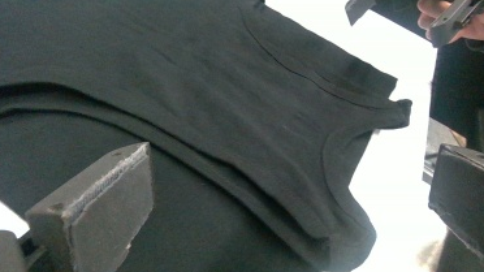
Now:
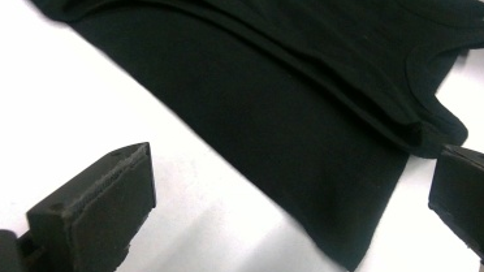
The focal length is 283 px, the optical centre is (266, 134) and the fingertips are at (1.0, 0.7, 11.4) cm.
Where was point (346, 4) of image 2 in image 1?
[266, 91]
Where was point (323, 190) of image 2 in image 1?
out of view
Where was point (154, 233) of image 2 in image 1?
out of view
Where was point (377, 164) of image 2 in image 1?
out of view
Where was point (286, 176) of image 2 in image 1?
out of view
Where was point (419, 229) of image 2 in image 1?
out of view
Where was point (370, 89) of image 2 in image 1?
[284, 193]
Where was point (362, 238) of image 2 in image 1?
out of view
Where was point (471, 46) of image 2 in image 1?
[381, 127]
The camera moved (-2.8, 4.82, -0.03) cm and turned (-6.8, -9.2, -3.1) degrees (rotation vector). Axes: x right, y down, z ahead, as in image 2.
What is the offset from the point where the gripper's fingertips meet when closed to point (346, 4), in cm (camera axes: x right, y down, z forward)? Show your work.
In image 1: (266, 91)
Lens distortion: small
With the camera's turn undone = (266, 91) rotated by (6.8, 9.2, 3.1) degrees = (316, 56)
Shift in y = 56 − 4 = 52 px
Pixels from centre = 56 − 134 = -78 px
Depth = (focal length × move down − pixels from centre × move ahead) / shift = (283 × 4.82 − (-78) × (-0.03)) / 52 = (1364.06 − 2.34) / 52 = 1361.72 / 52 = 26.2 cm
Right of the camera = (x − centre x) × depth / focal length = (346 − 266) × 26.2 / 283 = 7.4 cm
Down from the camera = (y − centre y) × depth / focal length = (4 − 134) × 26.2 / 283 = -12.0 cm
Offset = (right, down, depth) − fingertips = (7.4, -12.0, 26.2) − (1.0, 0.7, 11.4) = (6.4, -12.7, 14.8) cm
Would the fingertips close on that exact spot? no
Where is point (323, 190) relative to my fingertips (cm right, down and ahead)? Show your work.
In image 1: out of view, so can't triangulate
Depth ≈ 14.7 cm
Right of the camera = (x − centre x) × depth / focal length = (323 − 266) × 14.7 / 283 = 3.0 cm
Down from the camera = (y − centre y) × depth / focal length = (190 − 134) × 14.7 / 283 = 2.9 cm
Offset = (right, down, depth) − fingertips = (3.0, 2.9, 14.7) − (1.0, 0.7, 11.4) = (2.0, 2.2, 3.3) cm
Would the fingertips close on that exact spot? no
